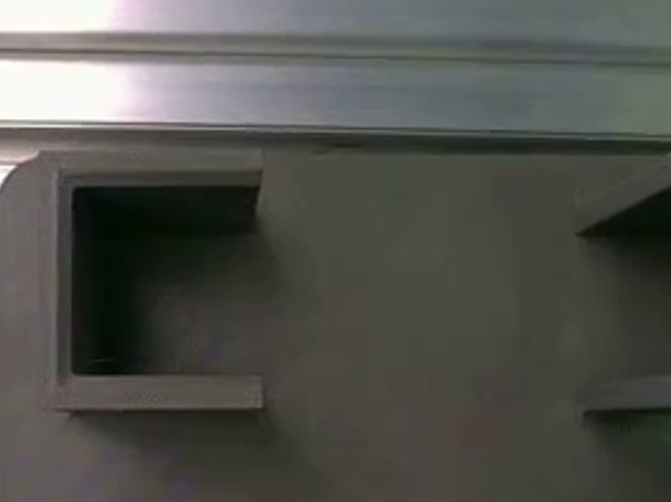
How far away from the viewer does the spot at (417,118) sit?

0.204m

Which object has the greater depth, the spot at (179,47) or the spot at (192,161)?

the spot at (179,47)

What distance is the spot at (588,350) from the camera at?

0.194m

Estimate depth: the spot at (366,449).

0.186m

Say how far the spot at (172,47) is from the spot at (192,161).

0.058m

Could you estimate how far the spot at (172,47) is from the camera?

0.202m

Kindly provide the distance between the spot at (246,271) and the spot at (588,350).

0.065m

